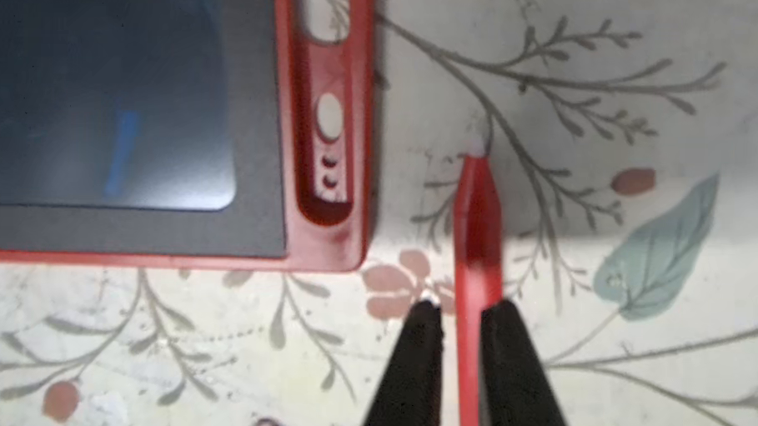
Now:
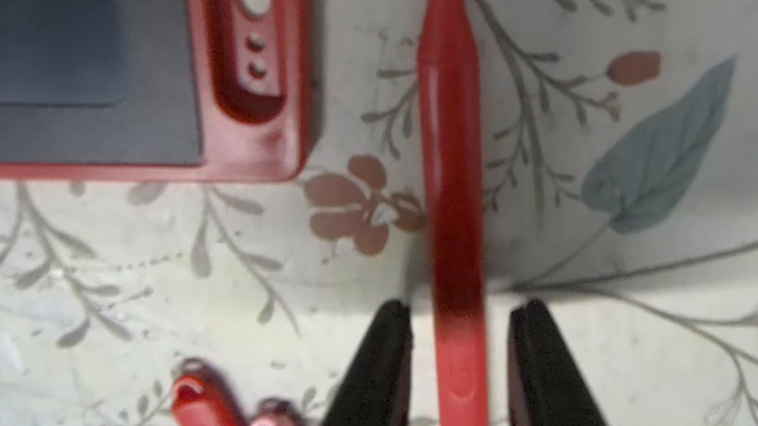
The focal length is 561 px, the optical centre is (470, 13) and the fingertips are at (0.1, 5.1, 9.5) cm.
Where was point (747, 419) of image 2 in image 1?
out of view
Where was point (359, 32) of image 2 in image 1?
[410, 152]
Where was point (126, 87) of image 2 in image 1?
[229, 196]
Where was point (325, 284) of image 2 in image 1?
[377, 358]
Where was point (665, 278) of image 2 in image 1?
[669, 361]
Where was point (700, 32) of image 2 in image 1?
[687, 152]
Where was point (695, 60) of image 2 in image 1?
[684, 175]
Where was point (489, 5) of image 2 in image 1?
[513, 131]
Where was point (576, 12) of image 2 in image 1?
[583, 136]
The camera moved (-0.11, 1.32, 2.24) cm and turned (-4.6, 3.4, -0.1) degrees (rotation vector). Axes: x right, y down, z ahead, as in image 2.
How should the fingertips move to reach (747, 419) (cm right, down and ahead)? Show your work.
Same point in image 1: out of view, so can't triangulate
Estimated depth ≈ 11.3 cm
Right of the camera ≈ 5.6 cm
Down from the camera ≈ 7.7 cm
Offset = (right, down, depth) - fingertips = (5.6, 7.7, 11.3) - (0.1, 5.1, 9.5) = (5.5, 2.6, 1.8) cm
Between the fingers? no
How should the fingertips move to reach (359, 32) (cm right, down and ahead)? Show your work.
Same point in image 1: (410, 152)
Lens distortion: small, but non-square pixels can throw off triangulation
Estimated depth ≈ 8.4 cm
Right of the camera = (x - centre x) × depth / focal length = (359 - 470) × 8.4 / 561 = -1.7 cm
Down from the camera = (y - centre y) × depth / focal length = (32 - 13) × 8.4 / 561 = 0.3 cm
Offset = (right, down, depth) - fingertips = (-1.7, 0.3, 8.4) - (0.1, 5.1, 9.5) = (-1.8, -4.8, -1.1) cm
Between the fingers? no
